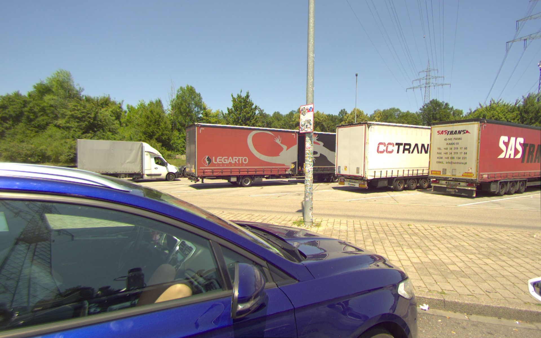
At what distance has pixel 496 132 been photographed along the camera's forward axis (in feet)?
50.1

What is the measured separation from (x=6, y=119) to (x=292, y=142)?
40150 mm

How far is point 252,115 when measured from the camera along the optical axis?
45218mm

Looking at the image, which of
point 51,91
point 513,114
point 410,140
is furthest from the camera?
point 51,91

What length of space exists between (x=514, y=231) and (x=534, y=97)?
145 feet

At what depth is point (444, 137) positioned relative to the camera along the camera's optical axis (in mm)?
15531

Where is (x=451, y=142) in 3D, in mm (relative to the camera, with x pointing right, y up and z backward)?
(9820, 1480, -15247)

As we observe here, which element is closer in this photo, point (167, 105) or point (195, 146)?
point (195, 146)

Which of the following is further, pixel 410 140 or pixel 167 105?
pixel 167 105

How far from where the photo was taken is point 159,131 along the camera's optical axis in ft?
120

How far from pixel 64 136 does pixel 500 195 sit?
43670 millimetres

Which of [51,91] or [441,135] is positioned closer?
[441,135]

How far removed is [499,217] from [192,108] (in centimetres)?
3874

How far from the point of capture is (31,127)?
38.2 m

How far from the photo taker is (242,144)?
1890 cm

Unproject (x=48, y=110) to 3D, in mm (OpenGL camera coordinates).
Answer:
(-34086, 8846, -42298)

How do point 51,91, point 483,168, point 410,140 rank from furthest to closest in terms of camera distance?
1. point 51,91
2. point 410,140
3. point 483,168

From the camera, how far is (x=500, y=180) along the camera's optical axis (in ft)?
52.2

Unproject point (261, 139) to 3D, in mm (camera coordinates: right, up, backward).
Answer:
(-779, 2177, -19593)

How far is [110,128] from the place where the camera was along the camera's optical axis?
38776 mm

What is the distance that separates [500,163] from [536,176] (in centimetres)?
706

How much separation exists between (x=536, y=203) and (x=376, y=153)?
24.0ft

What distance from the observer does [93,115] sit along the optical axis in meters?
37.0
